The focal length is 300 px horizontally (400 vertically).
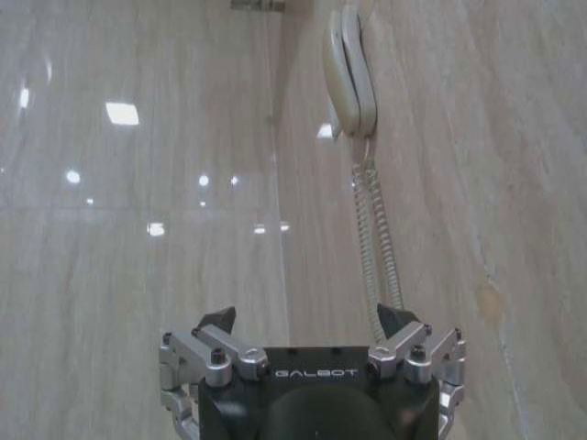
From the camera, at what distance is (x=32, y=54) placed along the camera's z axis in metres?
0.913

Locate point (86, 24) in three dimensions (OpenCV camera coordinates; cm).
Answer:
(-70.8, -51.1, 99.9)

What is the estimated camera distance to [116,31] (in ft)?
3.348

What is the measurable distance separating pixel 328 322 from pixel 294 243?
0.262m

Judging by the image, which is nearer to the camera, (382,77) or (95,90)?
(382,77)

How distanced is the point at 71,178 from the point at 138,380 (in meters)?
0.471

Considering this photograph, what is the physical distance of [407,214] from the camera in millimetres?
339

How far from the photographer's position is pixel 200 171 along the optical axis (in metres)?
0.951

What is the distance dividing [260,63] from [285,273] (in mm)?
634

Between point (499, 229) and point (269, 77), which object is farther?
point (269, 77)

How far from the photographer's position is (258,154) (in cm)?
102.7

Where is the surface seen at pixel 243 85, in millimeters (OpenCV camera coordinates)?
(-194, -386, 1093)

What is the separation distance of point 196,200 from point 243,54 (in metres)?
0.490

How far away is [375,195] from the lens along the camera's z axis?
0.392 m

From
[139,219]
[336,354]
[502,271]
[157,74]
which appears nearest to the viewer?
[336,354]

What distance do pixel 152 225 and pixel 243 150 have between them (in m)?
0.340

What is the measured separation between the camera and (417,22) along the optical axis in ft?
1.070

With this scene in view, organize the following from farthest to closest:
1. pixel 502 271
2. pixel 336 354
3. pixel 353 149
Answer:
pixel 353 149 → pixel 502 271 → pixel 336 354

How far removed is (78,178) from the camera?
84.3cm

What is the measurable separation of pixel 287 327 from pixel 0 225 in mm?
771

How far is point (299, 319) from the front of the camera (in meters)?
0.757

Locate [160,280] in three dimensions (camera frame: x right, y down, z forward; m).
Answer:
(-0.374, 0.112, 0.822)

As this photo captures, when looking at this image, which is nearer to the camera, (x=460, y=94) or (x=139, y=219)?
(x=460, y=94)
